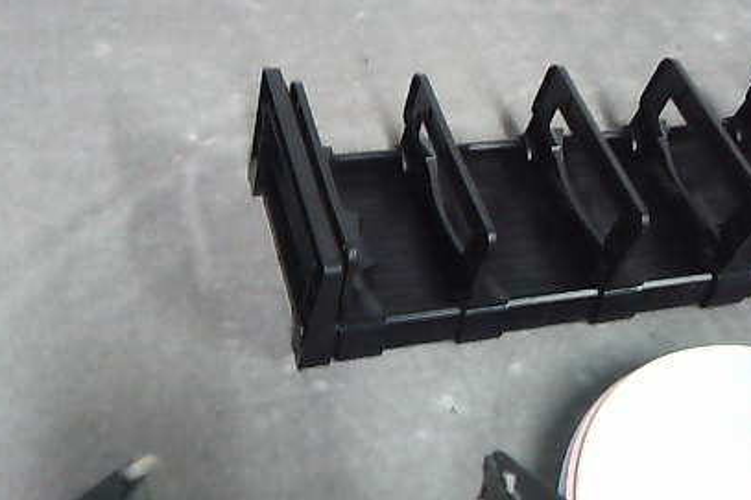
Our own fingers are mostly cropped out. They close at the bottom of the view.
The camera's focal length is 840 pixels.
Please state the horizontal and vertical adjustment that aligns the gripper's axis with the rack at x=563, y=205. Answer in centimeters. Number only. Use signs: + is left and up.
-13.0, -4.8
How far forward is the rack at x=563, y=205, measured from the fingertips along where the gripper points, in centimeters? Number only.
33.0
